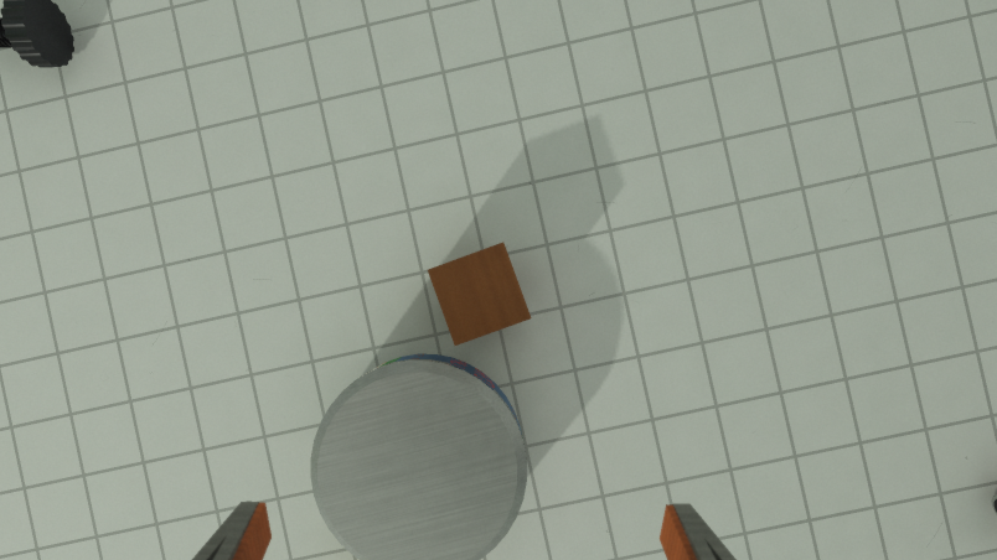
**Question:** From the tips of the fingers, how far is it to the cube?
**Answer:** roughly 4.5 inches

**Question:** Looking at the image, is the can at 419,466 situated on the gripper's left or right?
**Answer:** Left, as far as I can tell.

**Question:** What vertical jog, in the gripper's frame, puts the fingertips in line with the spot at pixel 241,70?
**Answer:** Should be 3.0 inches up.

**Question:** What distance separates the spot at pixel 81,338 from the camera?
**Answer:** Roughly 10.0 inches.

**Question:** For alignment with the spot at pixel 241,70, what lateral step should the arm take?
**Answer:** Something like 4.0 inches left.

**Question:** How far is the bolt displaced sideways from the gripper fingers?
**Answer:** About 7.2 inches left, I think.

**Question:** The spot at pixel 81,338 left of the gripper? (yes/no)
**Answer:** Yes

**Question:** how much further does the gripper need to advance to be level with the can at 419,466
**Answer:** Close to 3.3 inches.

